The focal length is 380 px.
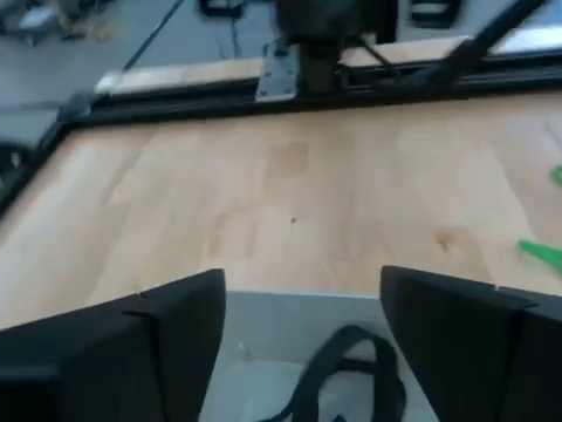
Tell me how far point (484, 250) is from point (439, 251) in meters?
0.033

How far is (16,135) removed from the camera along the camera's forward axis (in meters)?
2.285

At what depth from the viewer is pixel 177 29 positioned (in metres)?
2.961

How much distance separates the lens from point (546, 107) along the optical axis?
41.9 centimetres

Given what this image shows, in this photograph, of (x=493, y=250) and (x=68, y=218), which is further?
(x=68, y=218)

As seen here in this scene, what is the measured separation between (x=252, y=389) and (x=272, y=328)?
52 millimetres

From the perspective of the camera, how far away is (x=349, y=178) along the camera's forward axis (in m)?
0.384

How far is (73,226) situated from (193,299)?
1.235 feet

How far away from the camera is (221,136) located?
1.539 ft

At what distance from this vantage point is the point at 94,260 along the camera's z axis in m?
0.355

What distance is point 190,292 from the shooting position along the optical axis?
0.075 m

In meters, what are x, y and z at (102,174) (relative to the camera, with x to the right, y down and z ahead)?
(-0.218, -0.045, 0.451)

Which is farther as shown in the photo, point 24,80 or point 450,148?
point 24,80

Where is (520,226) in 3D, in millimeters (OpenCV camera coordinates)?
(196, 13, 316)

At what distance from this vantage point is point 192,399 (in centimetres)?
7.5

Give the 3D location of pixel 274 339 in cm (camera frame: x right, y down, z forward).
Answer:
(-0.4, 7.9, 23.4)

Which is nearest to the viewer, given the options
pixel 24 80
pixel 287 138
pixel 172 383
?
pixel 172 383

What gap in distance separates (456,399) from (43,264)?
1.281 ft

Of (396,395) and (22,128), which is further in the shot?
(22,128)

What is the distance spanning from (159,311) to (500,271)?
29.6 cm

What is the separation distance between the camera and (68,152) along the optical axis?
0.494 metres

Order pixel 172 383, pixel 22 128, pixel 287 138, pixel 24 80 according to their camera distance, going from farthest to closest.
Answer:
1. pixel 24 80
2. pixel 22 128
3. pixel 287 138
4. pixel 172 383

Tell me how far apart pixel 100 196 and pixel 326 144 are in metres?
0.262
